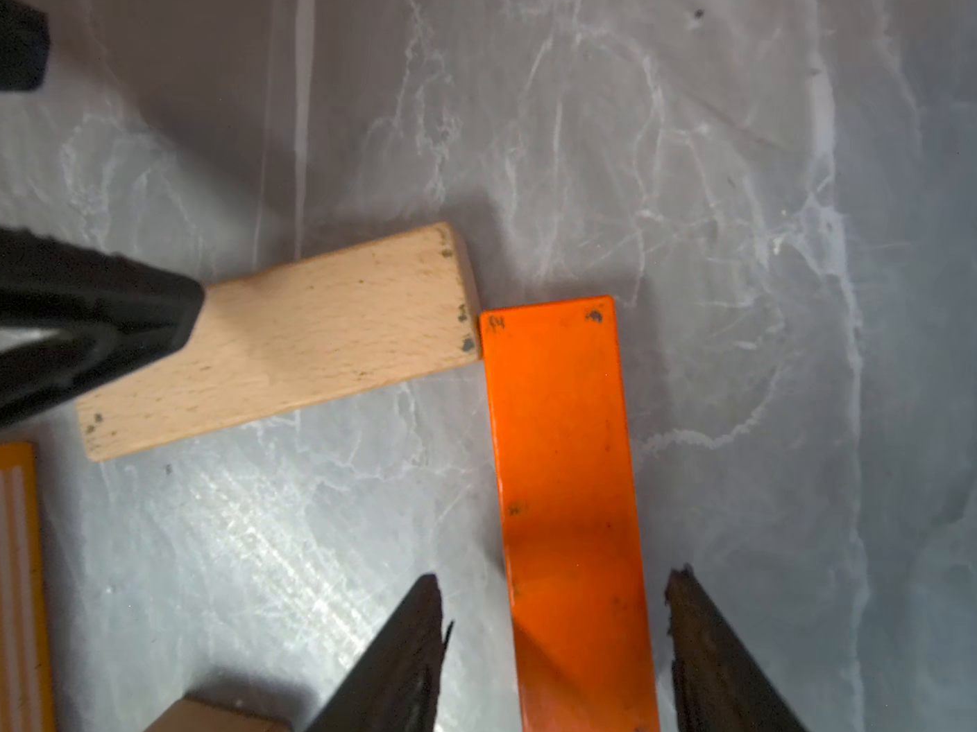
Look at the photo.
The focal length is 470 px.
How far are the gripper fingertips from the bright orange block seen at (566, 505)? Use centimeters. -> 1.7 centimeters.
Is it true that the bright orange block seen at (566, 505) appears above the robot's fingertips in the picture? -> Yes.
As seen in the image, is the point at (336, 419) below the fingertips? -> No.
